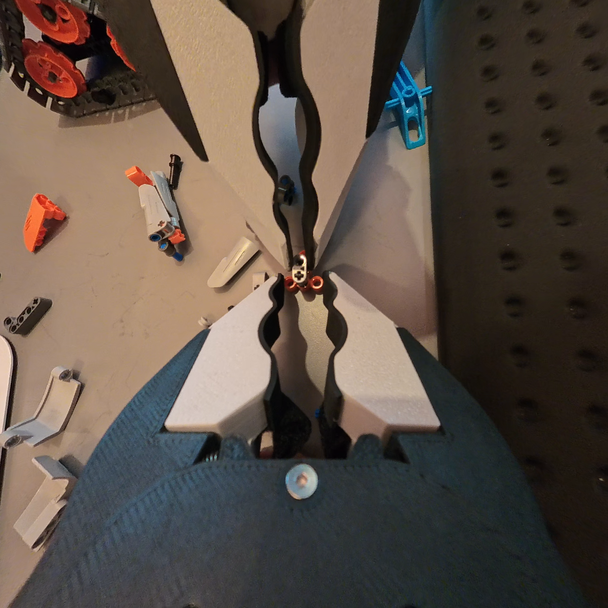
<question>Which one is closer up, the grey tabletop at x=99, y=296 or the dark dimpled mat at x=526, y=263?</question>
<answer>dark dimpled mat</answer>
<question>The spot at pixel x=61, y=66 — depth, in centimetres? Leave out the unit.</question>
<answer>19.8</answer>
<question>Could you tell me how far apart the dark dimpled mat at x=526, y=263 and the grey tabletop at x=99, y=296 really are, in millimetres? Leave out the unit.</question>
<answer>256</answer>
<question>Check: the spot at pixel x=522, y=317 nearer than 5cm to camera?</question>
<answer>no</answer>
